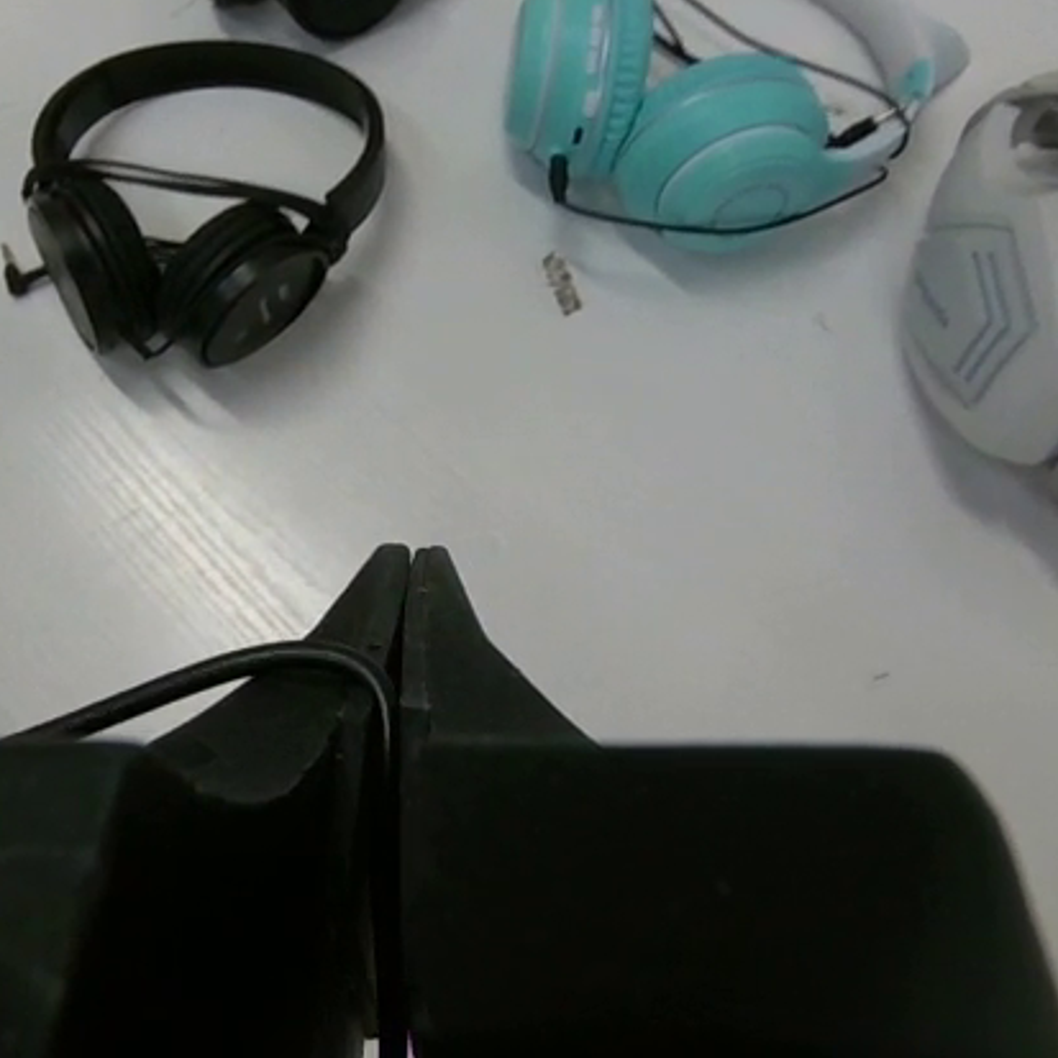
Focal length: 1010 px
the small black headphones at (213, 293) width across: 0.14 m
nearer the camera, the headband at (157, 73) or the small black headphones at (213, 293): The small black headphones
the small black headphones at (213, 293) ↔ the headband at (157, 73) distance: 0.16 m
